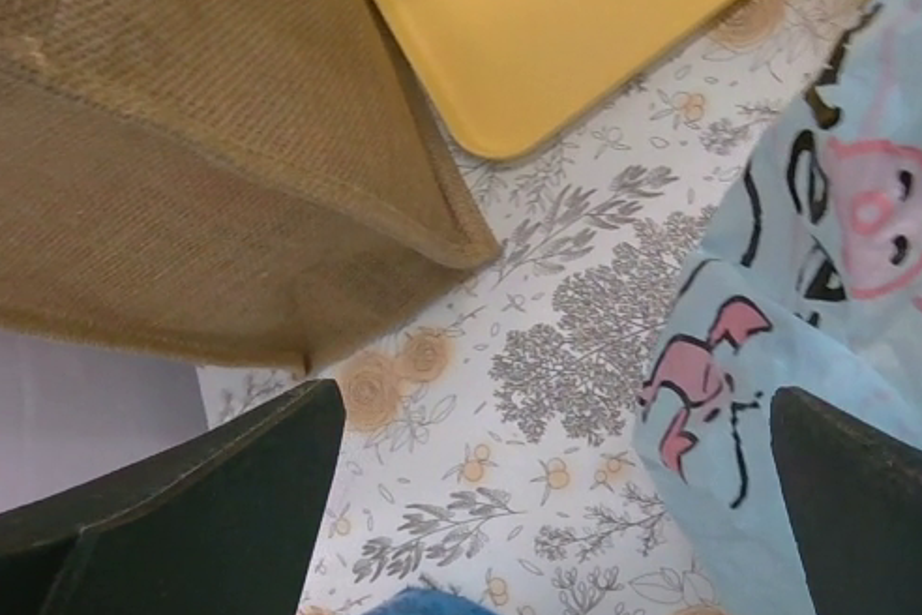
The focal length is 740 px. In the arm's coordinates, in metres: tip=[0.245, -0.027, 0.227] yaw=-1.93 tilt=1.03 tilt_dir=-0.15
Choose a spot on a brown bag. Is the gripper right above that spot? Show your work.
Brown bag: at (203, 137)
Spot straight below the gripper: (705, 399)
Error right in the image ≈ -0.117 m
Error up in the image ≈ 0.076 m
Image right, in the arm's axes = (cos(yaw), sin(yaw)) = (cos(-1.93), sin(-1.93)) = (-0.352, -0.936)
Image up, in the arm's axes = (-sin(yaw), cos(yaw)) = (0.936, -0.352)
Move = error right × image right + error up × image up = -0.117 × (-0.352, -0.936) + 0.076 × (0.936, -0.352) = (0.112, 0.083) m
Target = tip + move = (0.245, -0.027) + (0.112, 0.083) = (0.357, 0.056) m
Distance to move = √(0.112² + 0.083²) = 0.139 m
Lined up (within 0.02 m)? 0.139 ≥ 0.02, so no
